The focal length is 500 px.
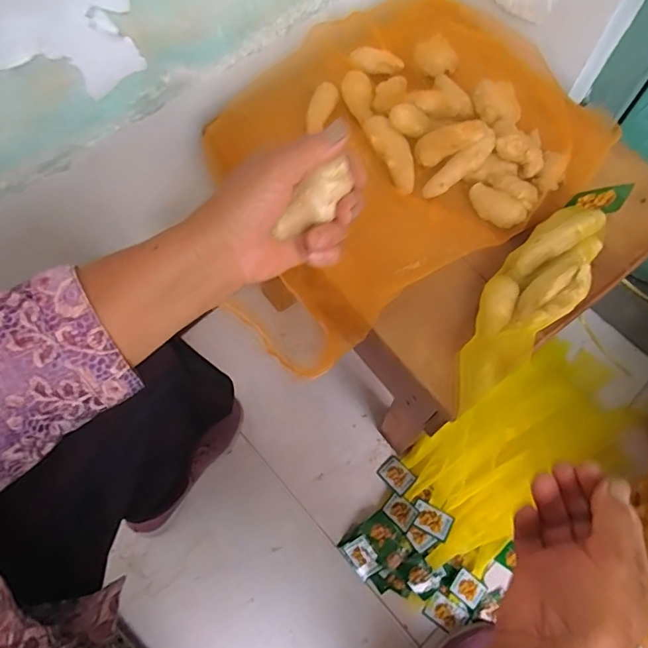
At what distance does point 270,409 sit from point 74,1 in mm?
605

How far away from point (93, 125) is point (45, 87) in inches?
2.34

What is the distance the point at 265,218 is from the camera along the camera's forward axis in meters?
0.32

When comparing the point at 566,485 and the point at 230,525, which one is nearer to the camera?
the point at 566,485

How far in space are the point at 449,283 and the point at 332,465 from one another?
448mm

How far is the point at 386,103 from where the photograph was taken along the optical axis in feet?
1.78

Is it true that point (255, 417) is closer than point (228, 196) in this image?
No

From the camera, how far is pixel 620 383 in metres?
0.89

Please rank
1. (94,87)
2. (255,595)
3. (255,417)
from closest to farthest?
(94,87) → (255,595) → (255,417)

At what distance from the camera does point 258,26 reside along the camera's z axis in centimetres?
56.0

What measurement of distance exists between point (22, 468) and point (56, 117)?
33.7cm

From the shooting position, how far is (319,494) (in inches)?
31.15

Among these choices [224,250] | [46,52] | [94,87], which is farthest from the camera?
[94,87]

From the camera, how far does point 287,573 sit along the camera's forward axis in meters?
0.75

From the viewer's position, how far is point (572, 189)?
525mm

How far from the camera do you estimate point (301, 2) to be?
0.58m

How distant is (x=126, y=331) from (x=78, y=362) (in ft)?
0.11

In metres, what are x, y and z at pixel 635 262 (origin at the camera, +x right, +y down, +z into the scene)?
(0.308, -0.061, 0.495)

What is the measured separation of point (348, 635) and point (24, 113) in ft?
2.47

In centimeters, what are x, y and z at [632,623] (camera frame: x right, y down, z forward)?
(15.8, 15.4, 25.7)

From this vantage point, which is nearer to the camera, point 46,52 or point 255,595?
point 46,52

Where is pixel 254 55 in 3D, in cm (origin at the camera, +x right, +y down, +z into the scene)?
(-8.0, -31.1, 58.0)

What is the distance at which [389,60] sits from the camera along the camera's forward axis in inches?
22.43
